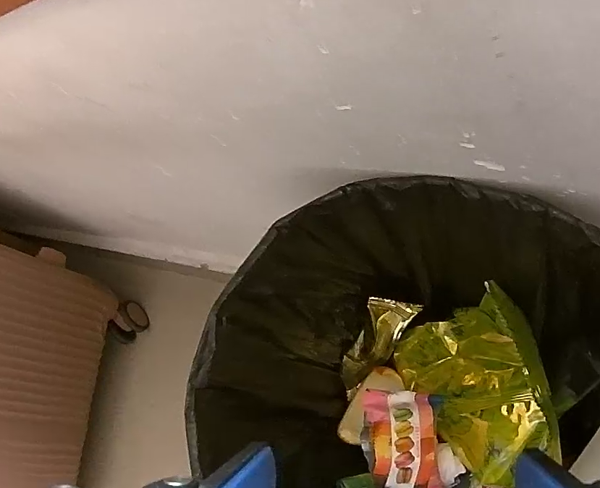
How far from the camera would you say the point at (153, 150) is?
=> The point at (153, 150) sits about 14.0 in away.
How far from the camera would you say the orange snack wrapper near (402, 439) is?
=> The orange snack wrapper near (402, 439) sits about 12.6 in away.
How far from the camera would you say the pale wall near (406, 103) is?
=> The pale wall near (406, 103) sits about 8.3 in away.
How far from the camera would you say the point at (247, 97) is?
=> The point at (247, 97) sits about 9.7 in away.
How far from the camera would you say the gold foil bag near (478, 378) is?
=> The gold foil bag near (478, 378) sits about 13.0 in away.
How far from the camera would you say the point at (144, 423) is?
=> The point at (144, 423) sits about 30.6 in away.
